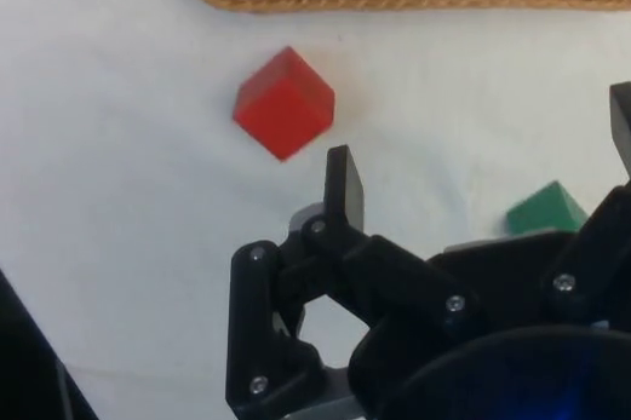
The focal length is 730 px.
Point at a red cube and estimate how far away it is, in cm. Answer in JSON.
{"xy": [284, 105], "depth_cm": 48.9}
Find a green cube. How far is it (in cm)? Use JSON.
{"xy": [550, 208], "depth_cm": 57.2}
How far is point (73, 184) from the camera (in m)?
0.58
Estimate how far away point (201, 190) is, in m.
0.59
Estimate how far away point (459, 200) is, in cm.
59.9
